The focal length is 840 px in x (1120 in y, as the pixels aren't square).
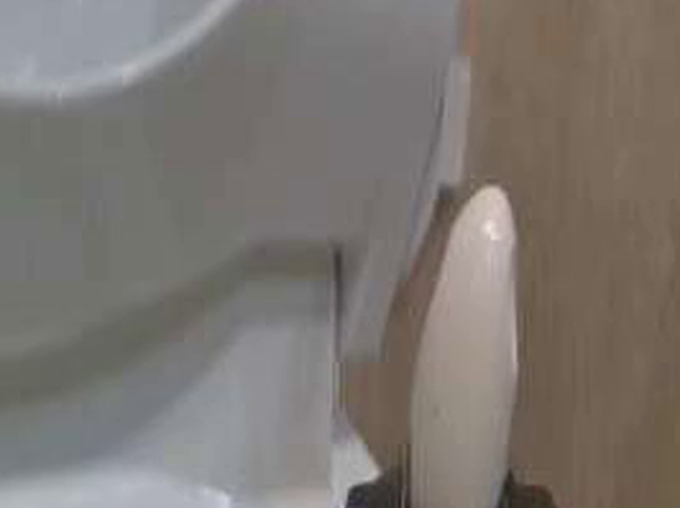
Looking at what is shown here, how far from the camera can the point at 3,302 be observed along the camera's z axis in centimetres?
25.8

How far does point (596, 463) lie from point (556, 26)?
259 mm

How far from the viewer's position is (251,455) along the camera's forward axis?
32.1 centimetres

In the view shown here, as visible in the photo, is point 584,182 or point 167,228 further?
point 584,182

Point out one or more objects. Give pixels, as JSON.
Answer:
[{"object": "thin white-handled toilet brush", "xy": [456, 368]}]

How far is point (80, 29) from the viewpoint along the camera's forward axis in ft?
1.09

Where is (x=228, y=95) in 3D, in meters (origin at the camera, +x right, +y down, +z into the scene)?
(-0.036, -0.038, 0.270)

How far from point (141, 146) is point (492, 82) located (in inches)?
19.15

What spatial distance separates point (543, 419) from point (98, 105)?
0.48m

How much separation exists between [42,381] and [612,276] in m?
0.44

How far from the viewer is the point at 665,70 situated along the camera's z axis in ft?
1.91

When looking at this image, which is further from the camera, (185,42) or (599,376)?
(599,376)

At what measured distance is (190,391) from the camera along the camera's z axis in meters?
0.31

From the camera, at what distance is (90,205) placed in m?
0.26

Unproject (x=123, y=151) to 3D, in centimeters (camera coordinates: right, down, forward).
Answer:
(-6.5, -2.3, 25.6)

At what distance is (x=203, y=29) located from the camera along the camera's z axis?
25.9 cm

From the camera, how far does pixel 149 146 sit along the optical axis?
0.26m

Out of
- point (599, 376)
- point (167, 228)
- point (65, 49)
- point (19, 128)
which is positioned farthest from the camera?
point (599, 376)
